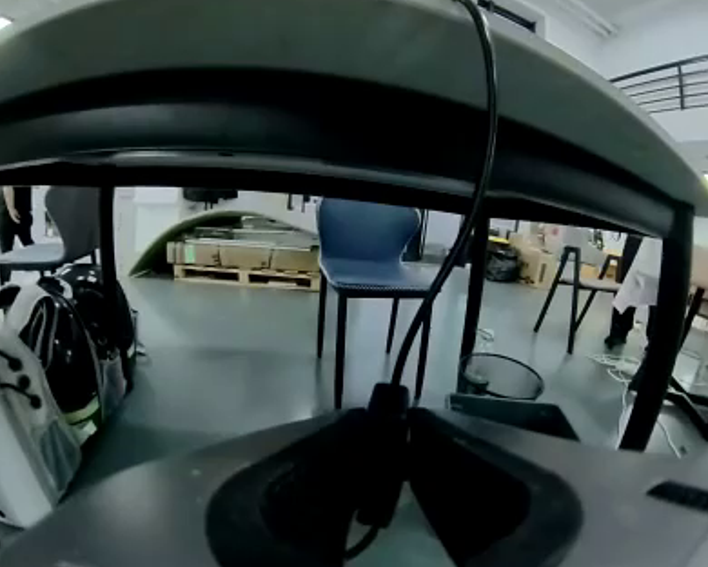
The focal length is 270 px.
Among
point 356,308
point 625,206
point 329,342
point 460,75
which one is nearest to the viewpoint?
point 460,75

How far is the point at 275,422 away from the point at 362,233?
759 mm

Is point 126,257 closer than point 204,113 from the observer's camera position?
No

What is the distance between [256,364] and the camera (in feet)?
3.610

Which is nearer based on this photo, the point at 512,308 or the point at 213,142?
the point at 213,142

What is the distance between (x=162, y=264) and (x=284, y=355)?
65.78 inches

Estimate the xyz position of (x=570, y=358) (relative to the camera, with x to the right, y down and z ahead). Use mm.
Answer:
(1218, 442, 1262)

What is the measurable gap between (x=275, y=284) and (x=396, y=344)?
45.03 inches

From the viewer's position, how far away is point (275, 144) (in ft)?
0.472

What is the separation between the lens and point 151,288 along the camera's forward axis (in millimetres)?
1796

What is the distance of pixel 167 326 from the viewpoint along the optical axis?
1.311 metres

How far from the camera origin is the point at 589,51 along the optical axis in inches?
113.69

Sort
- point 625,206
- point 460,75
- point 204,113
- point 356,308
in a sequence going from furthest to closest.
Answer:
1. point 356,308
2. point 625,206
3. point 204,113
4. point 460,75

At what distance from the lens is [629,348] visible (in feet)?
4.443

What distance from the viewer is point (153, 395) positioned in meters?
0.818

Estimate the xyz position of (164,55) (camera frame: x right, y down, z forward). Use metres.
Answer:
(-0.098, -0.112, 0.100)

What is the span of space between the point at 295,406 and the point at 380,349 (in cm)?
54.0

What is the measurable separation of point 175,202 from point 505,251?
3946 millimetres

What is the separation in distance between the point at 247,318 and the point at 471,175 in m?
1.532

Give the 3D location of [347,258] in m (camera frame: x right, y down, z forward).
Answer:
(-0.027, -0.101, 1.132)

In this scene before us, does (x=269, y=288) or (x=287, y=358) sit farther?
(x=269, y=288)

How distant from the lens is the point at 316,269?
2.104 m

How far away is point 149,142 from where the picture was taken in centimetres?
13.6
